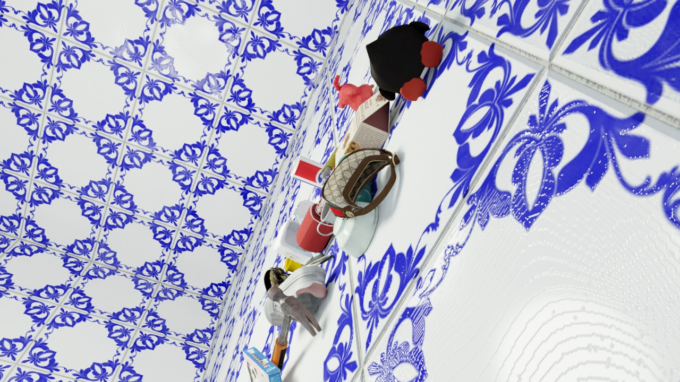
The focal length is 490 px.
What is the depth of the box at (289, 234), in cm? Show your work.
Opposite edges: (302, 200), (303, 264)
Actual size across the line of sight ~ 18.0 cm
Size in the image = sqrt((303 - 302)**2 + (264 - 200)**2) = 64 px
Depth = focal length * actual size / size in the image = 490 * 18.0 / 64 = 137.8 cm
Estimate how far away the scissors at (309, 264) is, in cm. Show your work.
Opposite edges: (274, 275), (331, 254)
Actual size across the line of sight ~ 14.7 cm
Size in the image = sqrt((331 - 274)**2 + (275 - 254)**2) = 61 px
Depth = focal length * actual size / size in the image = 490 * 14.7 / 61 = 118.1 cm
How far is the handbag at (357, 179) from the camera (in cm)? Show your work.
Opposite edges: (323, 183), (394, 183)
Actual size across the line of sight ~ 13.7 cm
Size in the image = 394 - 323 = 71 px
Depth = focal length * actual size / size in the image = 490 * 13.7 / 71 = 94.5 cm
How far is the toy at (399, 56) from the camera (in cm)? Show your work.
Opposite edges: (412, 21), (412, 101)
Actual size across the line of sight ~ 16.3 cm
Size in the image = 101 - 21 = 80 px
Depth = focal length * actual size / size in the image = 490 * 16.3 / 80 = 99.8 cm
